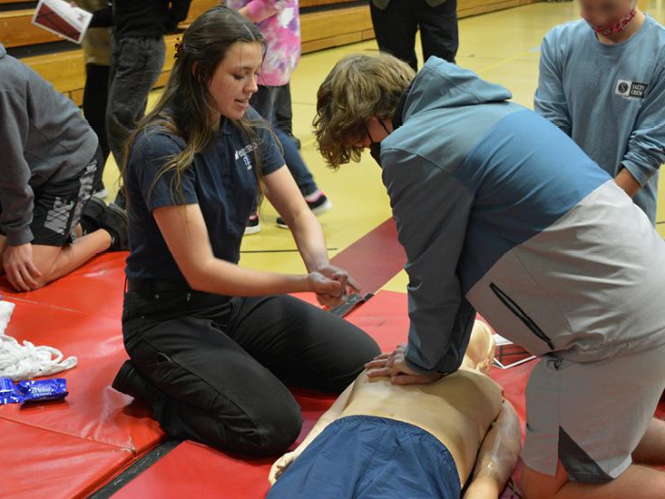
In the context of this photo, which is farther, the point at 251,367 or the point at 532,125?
the point at 251,367

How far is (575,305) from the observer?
1.82m

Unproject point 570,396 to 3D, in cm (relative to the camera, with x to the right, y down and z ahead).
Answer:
(52, 32, 189)

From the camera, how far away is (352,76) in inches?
76.7

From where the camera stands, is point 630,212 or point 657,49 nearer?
point 630,212

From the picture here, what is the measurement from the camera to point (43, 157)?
3456mm

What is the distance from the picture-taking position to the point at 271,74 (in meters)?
4.09

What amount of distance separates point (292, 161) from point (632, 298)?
2565mm

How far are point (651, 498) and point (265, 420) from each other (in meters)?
0.98

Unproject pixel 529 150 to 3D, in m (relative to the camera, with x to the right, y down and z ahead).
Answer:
(0.41, -0.21, 1.81)

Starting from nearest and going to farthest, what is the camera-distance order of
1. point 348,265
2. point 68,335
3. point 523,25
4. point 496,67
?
point 68,335, point 348,265, point 496,67, point 523,25

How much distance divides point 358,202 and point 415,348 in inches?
101

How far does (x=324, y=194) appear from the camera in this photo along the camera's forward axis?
4462 millimetres

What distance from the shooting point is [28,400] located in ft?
8.57

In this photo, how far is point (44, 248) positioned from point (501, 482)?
2.15 m

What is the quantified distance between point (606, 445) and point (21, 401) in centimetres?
169

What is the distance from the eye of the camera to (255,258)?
151 inches

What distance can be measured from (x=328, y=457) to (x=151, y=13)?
8.91ft

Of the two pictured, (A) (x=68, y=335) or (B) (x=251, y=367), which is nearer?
(B) (x=251, y=367)

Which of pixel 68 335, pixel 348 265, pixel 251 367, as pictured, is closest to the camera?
pixel 251 367

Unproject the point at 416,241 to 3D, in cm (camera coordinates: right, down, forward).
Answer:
(19, -2, 192)

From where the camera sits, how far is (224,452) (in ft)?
7.85

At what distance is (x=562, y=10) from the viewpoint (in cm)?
1435
